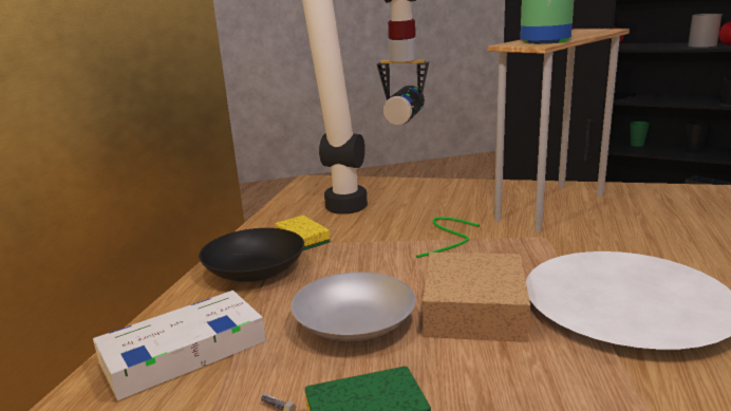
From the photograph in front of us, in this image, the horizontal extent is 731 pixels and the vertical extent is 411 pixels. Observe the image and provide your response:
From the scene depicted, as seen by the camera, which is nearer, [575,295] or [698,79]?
[575,295]

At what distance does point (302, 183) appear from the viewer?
129.9 centimetres

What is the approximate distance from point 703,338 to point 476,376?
252 millimetres

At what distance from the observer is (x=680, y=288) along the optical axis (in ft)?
2.522

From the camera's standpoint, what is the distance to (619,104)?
2.157m

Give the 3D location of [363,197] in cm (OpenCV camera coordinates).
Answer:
(-0.4, -1.6, 111.3)

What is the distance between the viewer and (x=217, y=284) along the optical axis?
0.863 meters

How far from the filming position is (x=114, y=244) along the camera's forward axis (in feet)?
3.228

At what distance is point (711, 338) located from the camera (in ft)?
2.129

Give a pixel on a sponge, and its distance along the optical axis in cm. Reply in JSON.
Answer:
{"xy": [367, 410], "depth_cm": 54.1}

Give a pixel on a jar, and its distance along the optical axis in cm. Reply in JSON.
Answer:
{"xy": [403, 106], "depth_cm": 139.8}

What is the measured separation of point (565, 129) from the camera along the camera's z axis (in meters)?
1.132

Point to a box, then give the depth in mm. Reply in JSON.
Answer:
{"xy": [475, 297], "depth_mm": 688}

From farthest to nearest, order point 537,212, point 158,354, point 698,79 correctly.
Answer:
point 698,79
point 537,212
point 158,354

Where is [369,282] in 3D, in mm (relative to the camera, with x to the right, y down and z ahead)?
(5, 104, 794)

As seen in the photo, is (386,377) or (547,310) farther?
(547,310)

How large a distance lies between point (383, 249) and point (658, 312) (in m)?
0.397

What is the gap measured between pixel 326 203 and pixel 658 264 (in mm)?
566

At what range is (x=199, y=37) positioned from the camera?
1.226m

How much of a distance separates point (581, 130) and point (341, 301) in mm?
1595
